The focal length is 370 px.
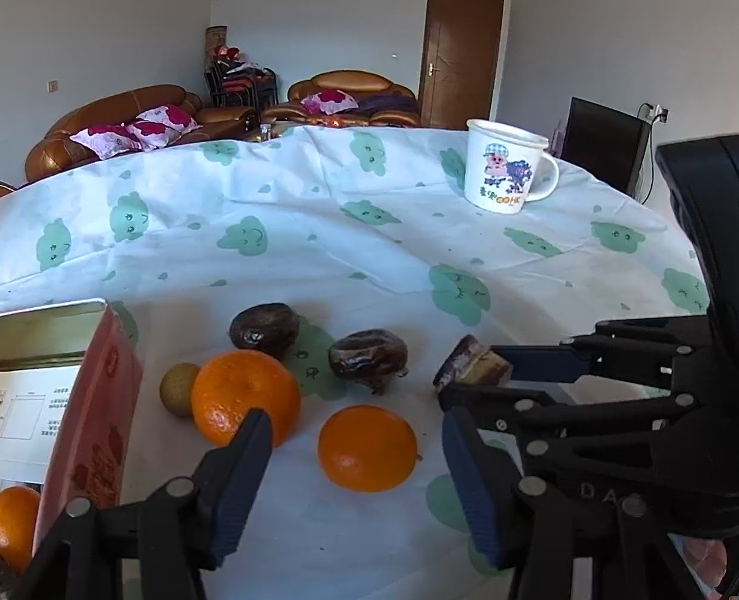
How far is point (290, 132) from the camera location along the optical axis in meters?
0.415

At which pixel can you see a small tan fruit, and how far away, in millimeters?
(180, 390), 149 millimeters

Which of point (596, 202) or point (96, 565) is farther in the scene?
point (596, 202)

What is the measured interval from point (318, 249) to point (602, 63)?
2826 millimetres

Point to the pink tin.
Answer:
(33, 317)

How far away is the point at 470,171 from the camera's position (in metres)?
0.405

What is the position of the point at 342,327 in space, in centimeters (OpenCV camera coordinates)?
(-1.6, 1.7, 22.2)

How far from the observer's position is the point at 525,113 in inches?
123.11

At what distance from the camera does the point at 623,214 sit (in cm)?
35.6

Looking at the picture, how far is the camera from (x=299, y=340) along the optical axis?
0.210 meters

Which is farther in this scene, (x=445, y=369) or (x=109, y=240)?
(x=109, y=240)

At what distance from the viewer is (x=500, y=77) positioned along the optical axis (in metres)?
3.621

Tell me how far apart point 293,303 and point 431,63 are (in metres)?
4.404

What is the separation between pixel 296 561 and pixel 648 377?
169 millimetres

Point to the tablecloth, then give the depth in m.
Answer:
[308, 226], 0.315 m

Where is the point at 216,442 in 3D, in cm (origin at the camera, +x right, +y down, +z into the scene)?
(-6.3, 5.8, 13.2)

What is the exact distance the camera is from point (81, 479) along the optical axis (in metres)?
0.092

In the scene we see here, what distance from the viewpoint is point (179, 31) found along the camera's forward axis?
2.786 meters

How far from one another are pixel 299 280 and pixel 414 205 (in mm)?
186
